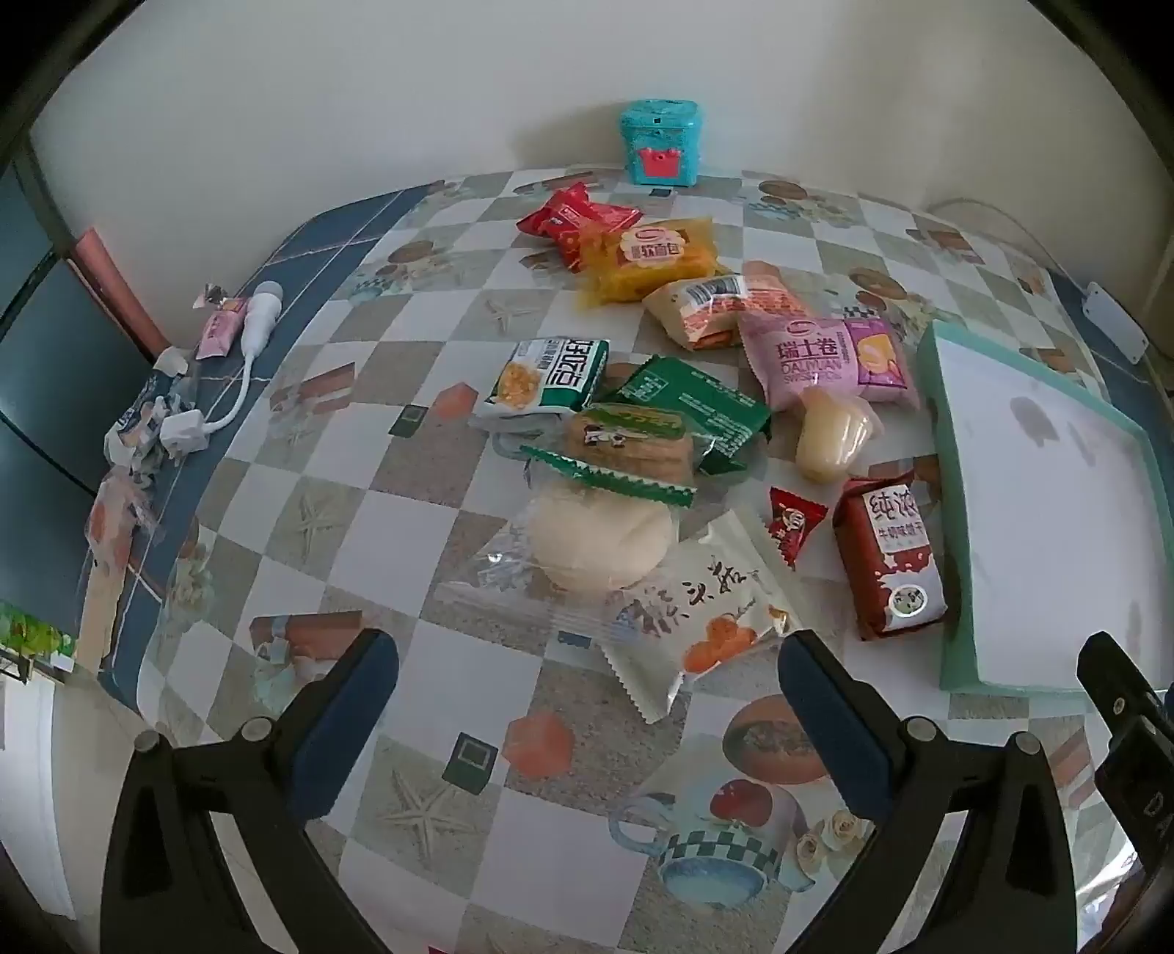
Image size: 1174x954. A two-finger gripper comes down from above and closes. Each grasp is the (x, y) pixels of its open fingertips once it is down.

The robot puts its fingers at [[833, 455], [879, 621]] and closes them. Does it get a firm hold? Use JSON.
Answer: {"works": false, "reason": "finger_hits_object"}

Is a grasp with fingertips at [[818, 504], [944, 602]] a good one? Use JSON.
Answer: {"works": false, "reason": "slips"}

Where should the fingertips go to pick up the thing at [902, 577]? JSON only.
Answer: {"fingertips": [[836, 616], [921, 501]]}

